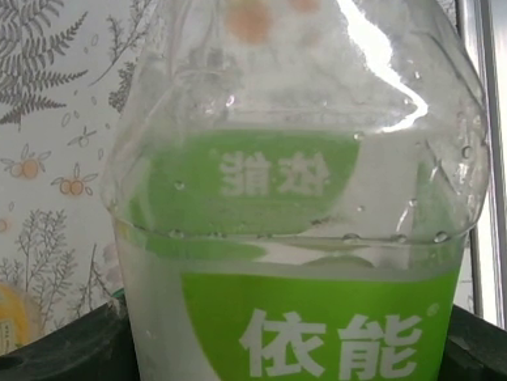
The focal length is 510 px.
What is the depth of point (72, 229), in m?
0.340
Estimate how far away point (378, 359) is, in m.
0.073
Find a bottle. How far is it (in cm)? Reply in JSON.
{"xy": [299, 373], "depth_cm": 7.3}
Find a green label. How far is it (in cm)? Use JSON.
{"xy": [331, 360], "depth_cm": 7.2}
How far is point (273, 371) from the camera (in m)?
0.073
